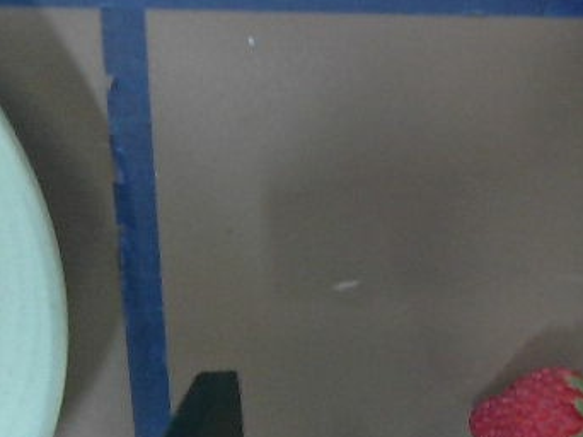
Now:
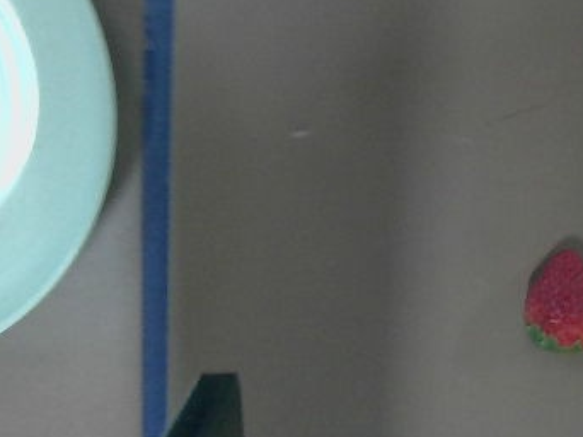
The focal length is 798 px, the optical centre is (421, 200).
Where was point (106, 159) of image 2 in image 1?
[54, 355]
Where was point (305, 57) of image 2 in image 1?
[344, 178]
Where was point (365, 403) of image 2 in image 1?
out of view
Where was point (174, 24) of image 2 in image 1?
[152, 145]
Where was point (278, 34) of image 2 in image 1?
[302, 150]
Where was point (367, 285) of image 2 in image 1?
out of view
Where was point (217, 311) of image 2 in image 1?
out of view
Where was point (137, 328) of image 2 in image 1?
out of view
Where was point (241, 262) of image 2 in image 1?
out of view
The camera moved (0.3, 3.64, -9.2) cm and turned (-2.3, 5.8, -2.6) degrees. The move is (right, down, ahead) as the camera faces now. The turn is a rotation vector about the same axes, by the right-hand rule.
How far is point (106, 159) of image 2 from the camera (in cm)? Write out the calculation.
Match in image 1: (54, 355)
Lens distortion: small
With the camera's turn undone = (54, 355) rotated by (2.3, -5.8, 2.6) degrees = (-52, 310)
Disparity in x = -52 - 106 = -158 px
Pixels from centre = -52 - 421 = -473 px
Depth = (focal length × move right - pixels from centre × move ahead) / disparity = (798 × 0.3 - (-473) × (-9.2)) / (-158) = (239.4 - 4351.6) / (-158) = -4112.2 / (-158) = 26.0 cm
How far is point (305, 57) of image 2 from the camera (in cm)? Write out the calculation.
Match in image 1: (344, 178)
Lens distortion: small
With the camera's turn undone = (344, 178) rotated by (2.3, -5.8, 2.6) degrees = (263, 140)
Disparity in y = 140 - 57 = 83 px
Pixels from centre = 140 - 200 = -60 px
Depth = (focal length × move down - pixels from centre × move ahead) / disparity = (798 × 3.64 - (-60) × (-9.2)) / 83 = (2904.72 - 552) / 83 = 2352.72 / 83 = 28.3 cm
